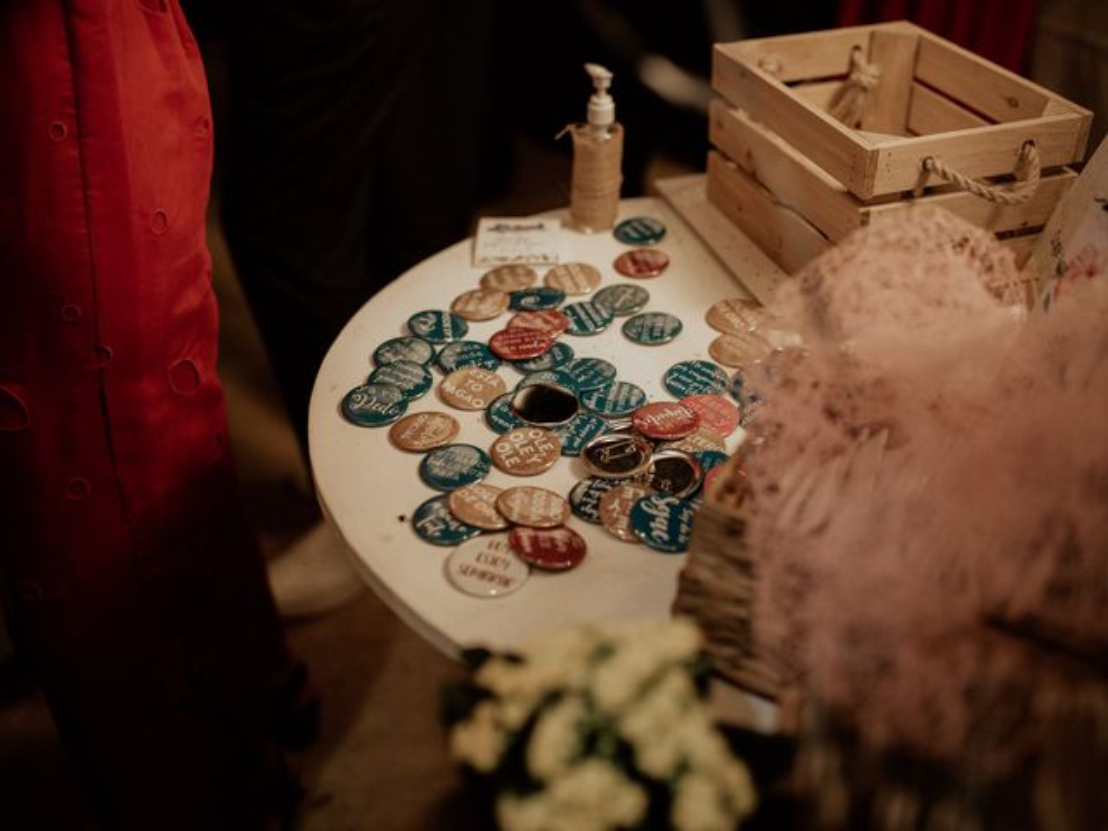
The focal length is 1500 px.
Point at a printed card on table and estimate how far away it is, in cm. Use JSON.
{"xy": [516, 241], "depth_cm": 131.3}
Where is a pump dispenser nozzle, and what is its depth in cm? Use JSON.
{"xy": [601, 99], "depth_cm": 126.2}
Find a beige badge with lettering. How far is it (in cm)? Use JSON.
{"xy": [534, 506], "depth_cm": 102.8}
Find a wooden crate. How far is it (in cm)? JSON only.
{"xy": [890, 141], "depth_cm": 112.5}
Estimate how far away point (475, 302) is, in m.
1.233
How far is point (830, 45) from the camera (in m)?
1.313
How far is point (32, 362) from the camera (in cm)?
109.2
